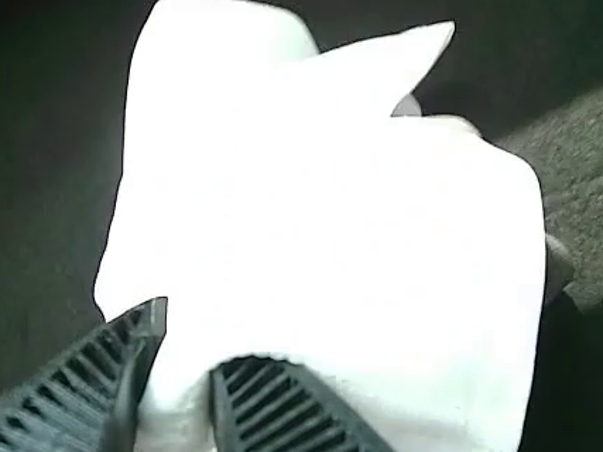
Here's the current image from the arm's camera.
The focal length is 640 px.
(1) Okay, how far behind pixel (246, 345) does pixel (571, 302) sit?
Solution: 15.3 cm
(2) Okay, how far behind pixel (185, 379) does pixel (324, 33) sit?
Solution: 18.0 cm
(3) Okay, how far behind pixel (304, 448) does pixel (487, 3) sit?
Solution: 20.1 cm
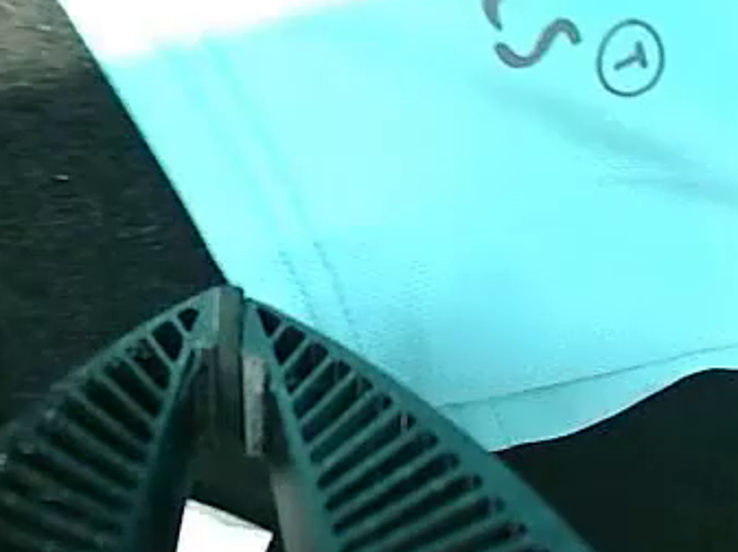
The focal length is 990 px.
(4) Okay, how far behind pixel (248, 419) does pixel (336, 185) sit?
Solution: 3.5 cm
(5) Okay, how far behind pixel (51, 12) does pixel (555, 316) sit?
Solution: 2.6 cm
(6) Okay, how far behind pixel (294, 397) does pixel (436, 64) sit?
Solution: 3.8 cm
